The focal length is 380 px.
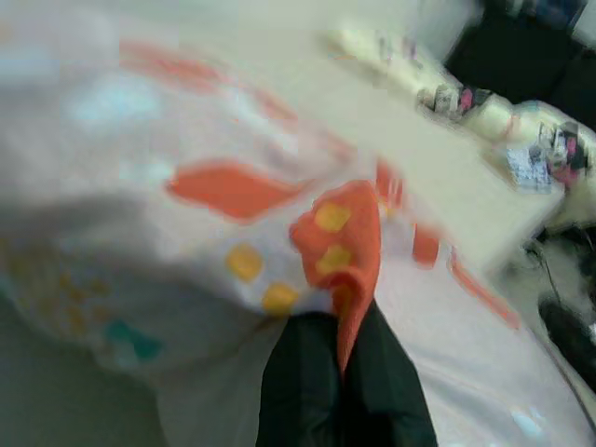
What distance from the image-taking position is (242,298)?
91 millimetres

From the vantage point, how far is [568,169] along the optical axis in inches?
44.65

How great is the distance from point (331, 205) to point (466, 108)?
3.664ft

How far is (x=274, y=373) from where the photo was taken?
6.8 centimetres

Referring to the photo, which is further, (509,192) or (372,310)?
(509,192)

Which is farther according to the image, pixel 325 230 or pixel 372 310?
pixel 325 230

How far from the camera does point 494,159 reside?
1.006m

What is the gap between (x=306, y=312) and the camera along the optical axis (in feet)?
0.250

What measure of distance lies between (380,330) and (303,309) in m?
0.017

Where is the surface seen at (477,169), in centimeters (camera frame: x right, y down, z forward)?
(42.0, -12.5, 91.0)

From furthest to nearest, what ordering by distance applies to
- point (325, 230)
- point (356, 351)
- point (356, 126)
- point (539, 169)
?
point (539, 169)
point (356, 126)
point (325, 230)
point (356, 351)

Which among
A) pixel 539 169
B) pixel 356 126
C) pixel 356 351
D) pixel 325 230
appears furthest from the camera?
pixel 539 169

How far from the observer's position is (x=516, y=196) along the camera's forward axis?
0.897 meters

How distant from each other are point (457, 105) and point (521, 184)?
283mm

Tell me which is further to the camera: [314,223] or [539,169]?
[539,169]

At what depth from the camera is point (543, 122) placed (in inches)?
45.19

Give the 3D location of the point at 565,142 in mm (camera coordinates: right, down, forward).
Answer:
(780, -234, 1115)

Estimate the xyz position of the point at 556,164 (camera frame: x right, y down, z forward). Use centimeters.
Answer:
(76.6, -17.3, 113.5)

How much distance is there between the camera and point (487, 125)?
3.613 ft

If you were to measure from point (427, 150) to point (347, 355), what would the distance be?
2.863ft

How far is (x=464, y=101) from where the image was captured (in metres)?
1.061

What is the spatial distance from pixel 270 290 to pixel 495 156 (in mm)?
1084
